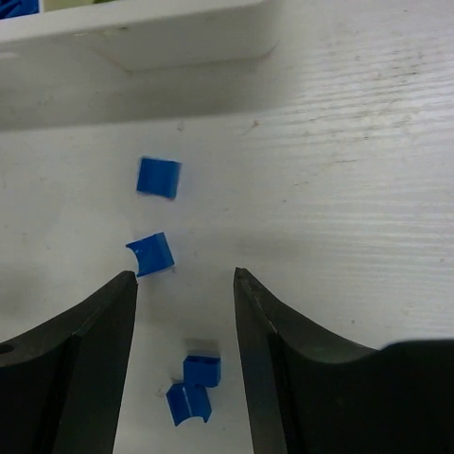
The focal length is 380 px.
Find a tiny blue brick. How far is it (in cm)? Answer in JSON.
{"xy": [159, 174], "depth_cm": 16.5}
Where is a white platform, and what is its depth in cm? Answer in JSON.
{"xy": [338, 155], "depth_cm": 14.9}
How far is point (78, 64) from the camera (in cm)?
14.4
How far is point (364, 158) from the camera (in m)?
0.15
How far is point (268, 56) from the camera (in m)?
0.15
